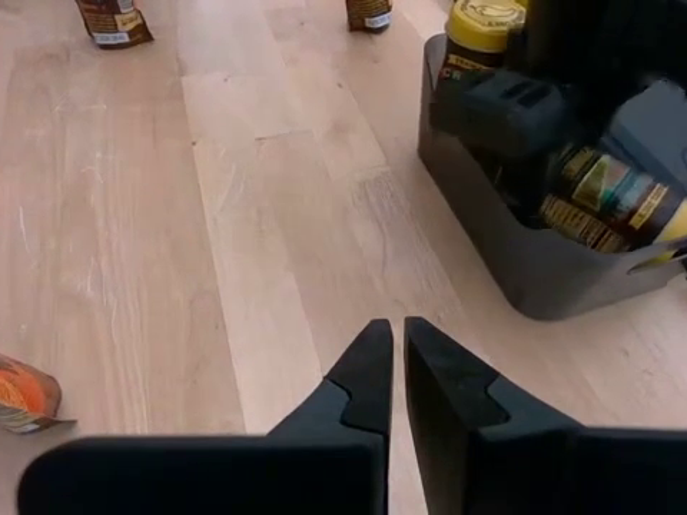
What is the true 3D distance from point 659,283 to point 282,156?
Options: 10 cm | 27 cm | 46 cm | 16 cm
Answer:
27 cm
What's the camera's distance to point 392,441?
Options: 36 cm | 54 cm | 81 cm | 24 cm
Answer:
24 cm
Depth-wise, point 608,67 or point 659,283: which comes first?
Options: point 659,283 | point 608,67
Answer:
point 608,67
